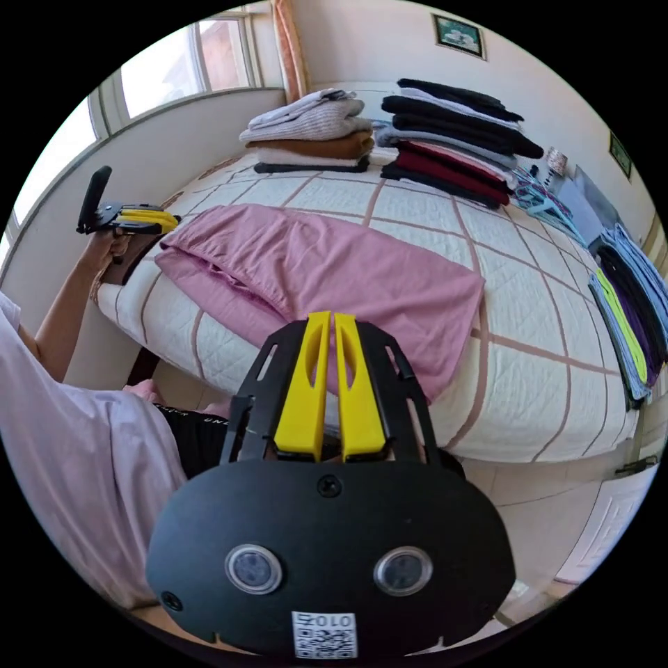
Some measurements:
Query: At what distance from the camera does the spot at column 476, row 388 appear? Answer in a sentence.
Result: The camera sees the spot at column 476, row 388 at a depth of 18.1 cm.
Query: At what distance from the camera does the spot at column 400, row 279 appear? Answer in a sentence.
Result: The camera sees the spot at column 400, row 279 at a depth of 21.5 cm.
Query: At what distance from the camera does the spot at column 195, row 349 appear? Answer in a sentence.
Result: The camera sees the spot at column 195, row 349 at a depth of 25.5 cm.
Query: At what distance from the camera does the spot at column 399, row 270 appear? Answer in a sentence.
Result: The camera sees the spot at column 399, row 270 at a depth of 22.0 cm.
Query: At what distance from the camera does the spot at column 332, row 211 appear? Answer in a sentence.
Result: The camera sees the spot at column 332, row 211 at a depth of 32.4 cm.
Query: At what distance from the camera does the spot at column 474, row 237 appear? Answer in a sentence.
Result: The camera sees the spot at column 474, row 237 at a depth of 28.0 cm.
